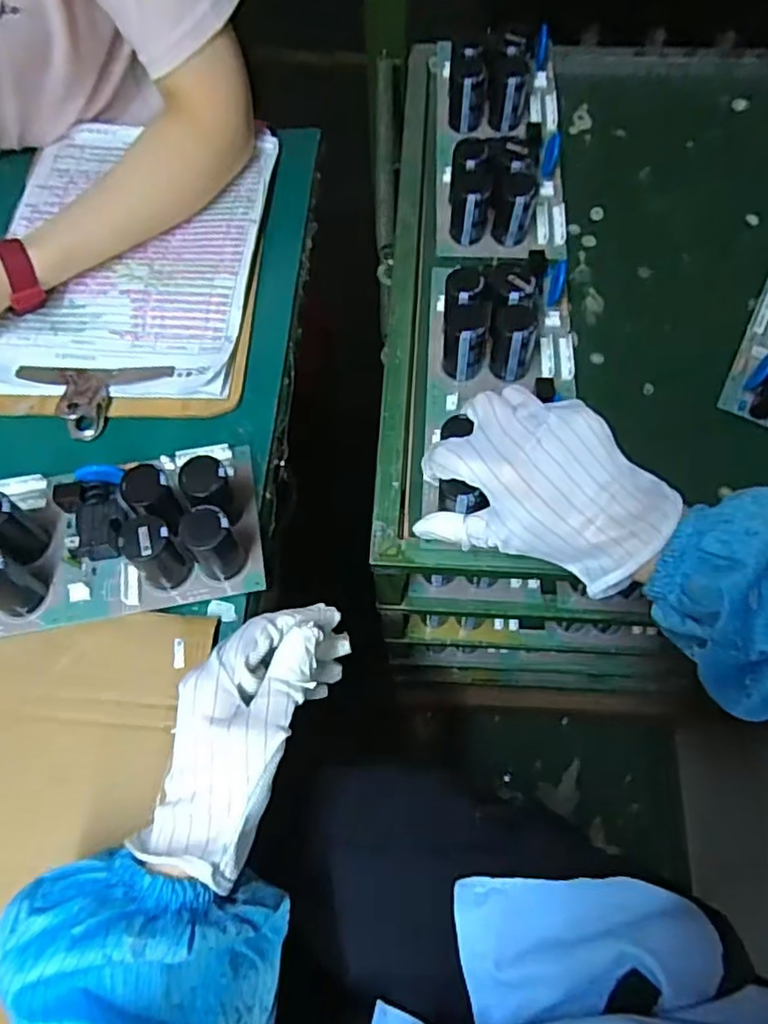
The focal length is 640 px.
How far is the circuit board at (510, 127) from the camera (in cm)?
56.9
